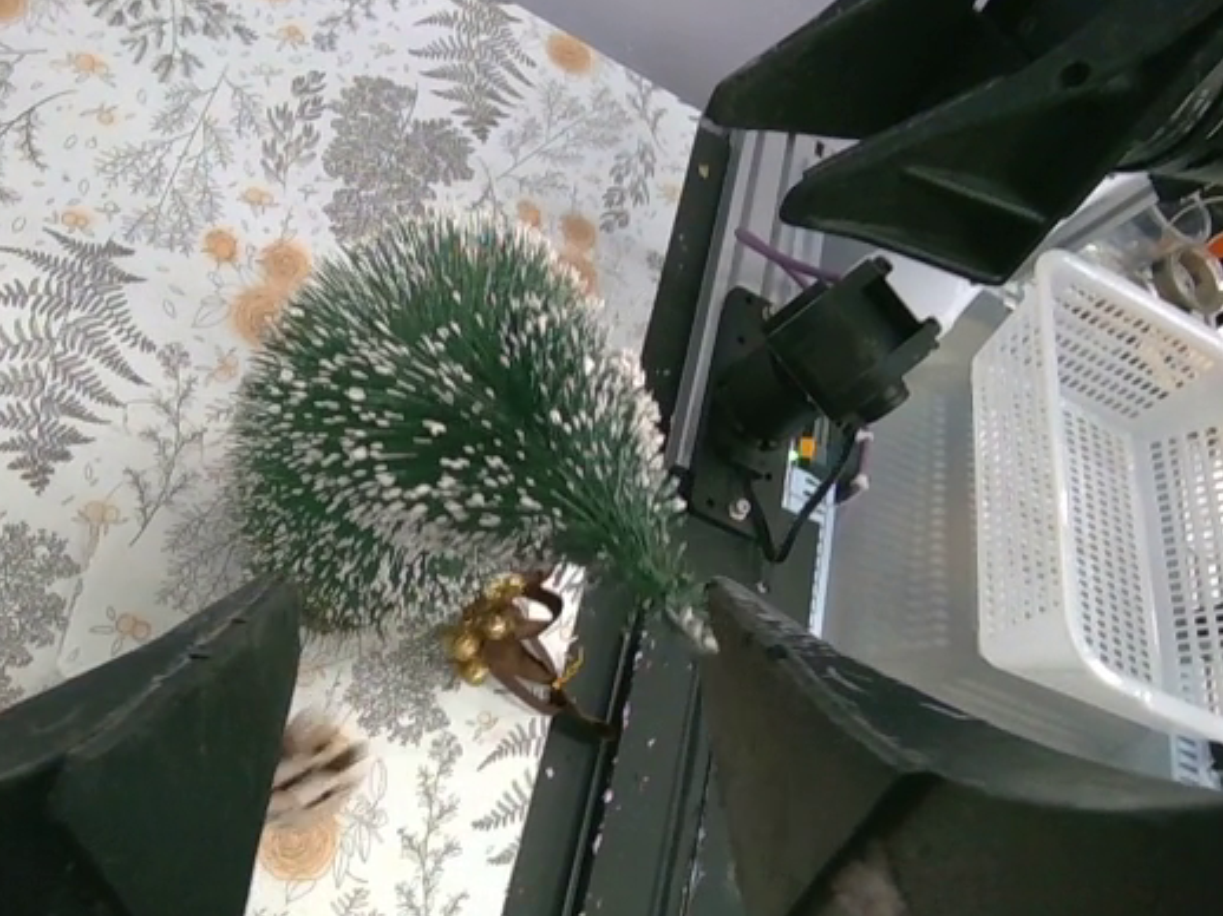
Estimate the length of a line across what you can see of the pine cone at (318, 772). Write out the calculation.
Physical size ~ 4.9 cm
Edges: (310, 820), (329, 720)
Size in pixels = sqrt((329 - 310)**2 + (820 - 720)**2) = 102 px
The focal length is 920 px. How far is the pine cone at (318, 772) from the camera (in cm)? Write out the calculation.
Distance = focal length * physical size / size in pixels = 920 * 4.9 / 102 = 44.2 cm
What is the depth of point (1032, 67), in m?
0.245
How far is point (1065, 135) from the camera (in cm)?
25.4
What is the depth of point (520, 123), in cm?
68.7
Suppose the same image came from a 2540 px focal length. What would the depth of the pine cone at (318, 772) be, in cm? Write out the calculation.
Distance = focal length * physical size / size in pixels = 2540 * 4.9 / 102 = 122.0 cm
